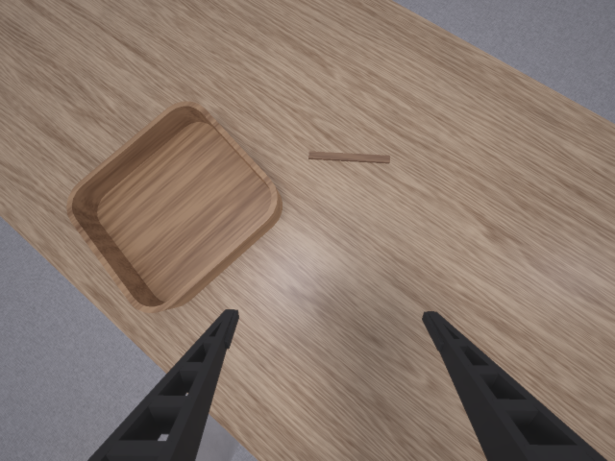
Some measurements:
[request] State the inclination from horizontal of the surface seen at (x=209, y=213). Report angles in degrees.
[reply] 0
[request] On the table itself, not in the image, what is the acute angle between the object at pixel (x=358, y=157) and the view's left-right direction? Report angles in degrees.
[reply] 5
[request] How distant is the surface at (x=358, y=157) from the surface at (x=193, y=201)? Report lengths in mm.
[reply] 211
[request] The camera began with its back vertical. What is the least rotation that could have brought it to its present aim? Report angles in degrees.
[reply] 80
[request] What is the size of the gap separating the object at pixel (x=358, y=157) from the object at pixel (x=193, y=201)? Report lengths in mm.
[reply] 55
